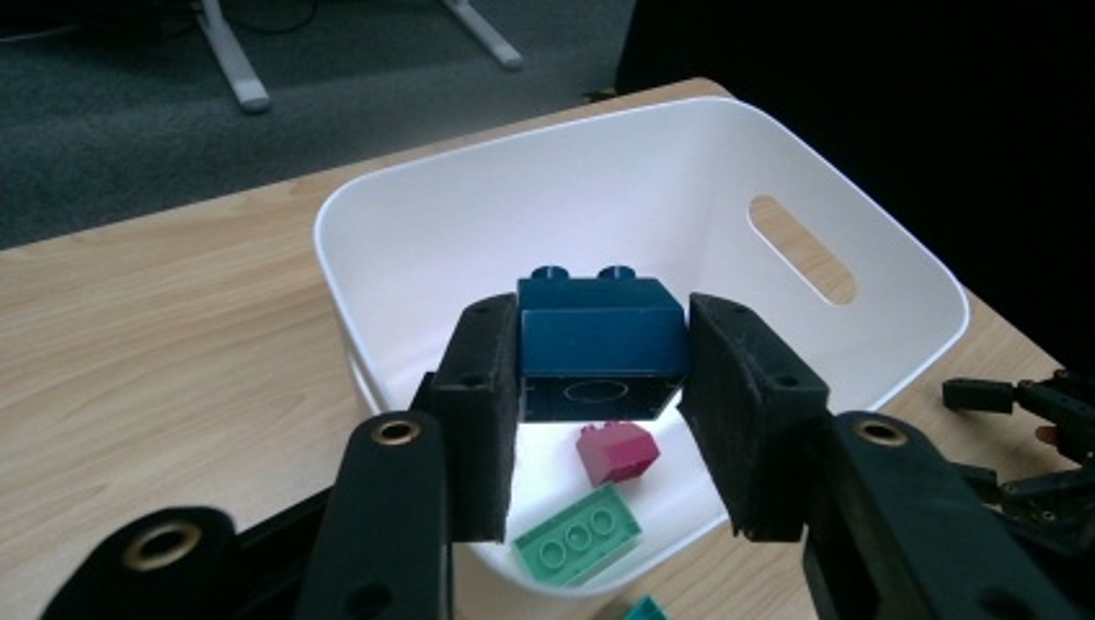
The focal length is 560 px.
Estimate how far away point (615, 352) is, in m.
0.099
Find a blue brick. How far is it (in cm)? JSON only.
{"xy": [600, 339], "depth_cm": 10.0}
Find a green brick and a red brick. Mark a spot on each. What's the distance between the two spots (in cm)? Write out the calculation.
Green brick: pixel (579, 536), depth ≈ 29.1 cm
Red brick: pixel (618, 453), depth ≈ 29.9 cm
Gap in the image plane ≈ 4.7 cm
Depth gap = 29.9 - 29.1 = 0.8 cm
Distance = √(gap in the image plane² + depth gap²) = √(4.7² + 0.8²) = 4.8 cm
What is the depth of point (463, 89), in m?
1.613
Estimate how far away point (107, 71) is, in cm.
135.6
